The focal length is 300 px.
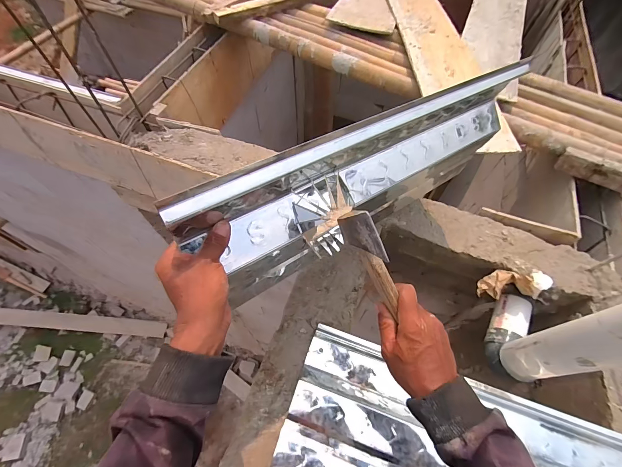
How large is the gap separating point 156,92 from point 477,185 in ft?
5.14

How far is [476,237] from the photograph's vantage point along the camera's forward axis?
2.412 feet

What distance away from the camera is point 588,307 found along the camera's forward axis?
65.7cm

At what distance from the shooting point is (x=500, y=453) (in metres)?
0.28

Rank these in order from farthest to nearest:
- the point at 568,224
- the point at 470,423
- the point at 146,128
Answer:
1. the point at 146,128
2. the point at 568,224
3. the point at 470,423

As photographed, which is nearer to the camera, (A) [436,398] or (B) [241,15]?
(A) [436,398]

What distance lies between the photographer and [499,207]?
1.29m

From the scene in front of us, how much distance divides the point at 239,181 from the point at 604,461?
75.3cm

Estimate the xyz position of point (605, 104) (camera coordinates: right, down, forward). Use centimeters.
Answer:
(90.9, -39.9, 92.1)

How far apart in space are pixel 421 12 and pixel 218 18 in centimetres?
74.0

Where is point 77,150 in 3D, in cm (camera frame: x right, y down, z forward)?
(-76.5, -27.2, 97.7)

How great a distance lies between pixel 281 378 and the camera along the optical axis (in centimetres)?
57.6

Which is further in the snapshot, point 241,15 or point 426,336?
point 241,15

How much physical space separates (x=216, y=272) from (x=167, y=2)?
142.2cm

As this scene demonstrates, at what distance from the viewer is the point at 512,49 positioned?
1025 millimetres

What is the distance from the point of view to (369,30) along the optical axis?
1.04 metres

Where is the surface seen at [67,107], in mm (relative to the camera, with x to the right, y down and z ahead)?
(-871, -449, 1066)

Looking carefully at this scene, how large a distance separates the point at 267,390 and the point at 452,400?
368mm

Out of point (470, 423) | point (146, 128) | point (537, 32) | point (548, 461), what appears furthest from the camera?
point (537, 32)

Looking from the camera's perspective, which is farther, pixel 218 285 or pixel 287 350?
pixel 287 350

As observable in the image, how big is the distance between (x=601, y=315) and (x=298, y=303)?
49.1 centimetres

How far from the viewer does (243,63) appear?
1.36 m

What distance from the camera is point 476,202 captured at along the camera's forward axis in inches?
60.94
